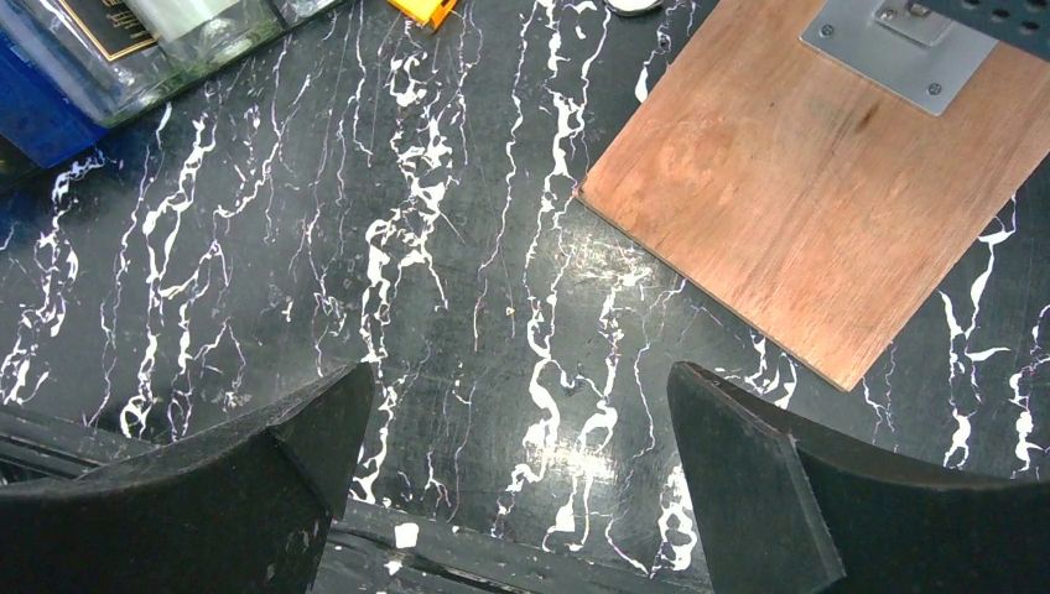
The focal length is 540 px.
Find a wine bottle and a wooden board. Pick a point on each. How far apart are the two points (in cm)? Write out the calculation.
Wine bottle: pixel (86, 40), depth ≈ 38.2 cm
Wooden board: pixel (811, 194), depth ≈ 34.6 cm
Gap in the image plane ≈ 51.6 cm
Depth gap = 38.2 - 34.6 = 3.6 cm
Total distance = √(gap in the image plane² + depth gap²) = √(51.6² + 3.6²) = 51.7 cm
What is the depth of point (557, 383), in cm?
38.4
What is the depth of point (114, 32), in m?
0.388
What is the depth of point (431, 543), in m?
0.396
